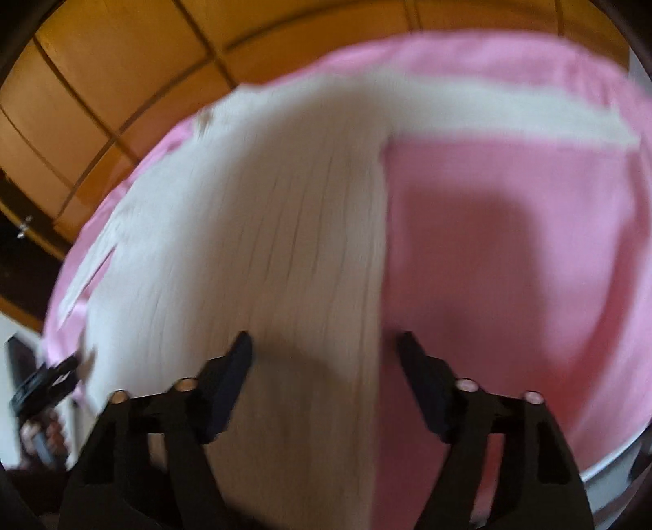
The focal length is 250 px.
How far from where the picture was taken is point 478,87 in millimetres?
193

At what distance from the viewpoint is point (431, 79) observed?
0.218 m

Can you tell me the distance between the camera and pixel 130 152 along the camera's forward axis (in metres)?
0.471

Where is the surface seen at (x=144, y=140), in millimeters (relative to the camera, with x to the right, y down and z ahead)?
(-471, -354, 453)

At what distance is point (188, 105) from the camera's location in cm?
40.9

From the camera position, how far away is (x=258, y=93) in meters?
0.305

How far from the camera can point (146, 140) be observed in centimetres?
45.7

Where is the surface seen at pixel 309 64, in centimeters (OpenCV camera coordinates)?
(-3.0, -40.4, 35.2)

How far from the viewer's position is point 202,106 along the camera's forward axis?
0.416 meters

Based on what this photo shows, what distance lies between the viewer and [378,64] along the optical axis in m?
0.270

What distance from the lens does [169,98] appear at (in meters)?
0.380
